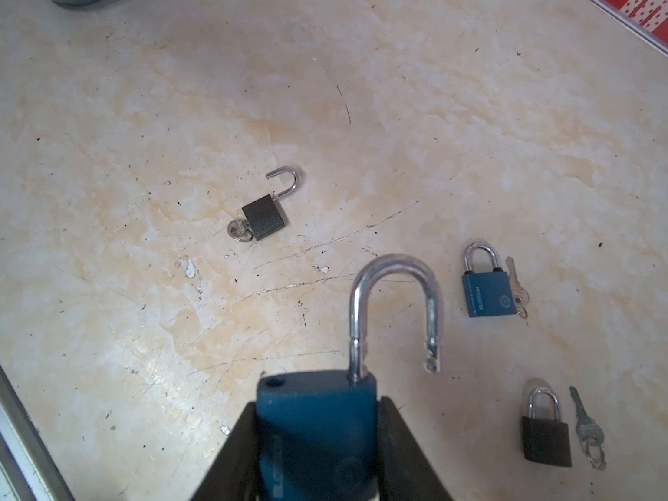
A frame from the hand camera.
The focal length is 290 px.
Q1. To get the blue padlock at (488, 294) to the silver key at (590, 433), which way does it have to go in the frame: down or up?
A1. down

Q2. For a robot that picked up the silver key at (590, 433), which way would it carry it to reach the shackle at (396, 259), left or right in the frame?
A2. left

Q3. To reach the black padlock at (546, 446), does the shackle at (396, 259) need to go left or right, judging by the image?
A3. right

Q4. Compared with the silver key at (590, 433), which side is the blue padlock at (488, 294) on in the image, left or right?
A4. left

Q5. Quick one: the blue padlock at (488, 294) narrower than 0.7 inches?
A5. no

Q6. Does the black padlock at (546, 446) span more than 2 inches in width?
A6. no

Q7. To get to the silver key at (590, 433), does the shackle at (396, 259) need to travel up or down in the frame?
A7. down

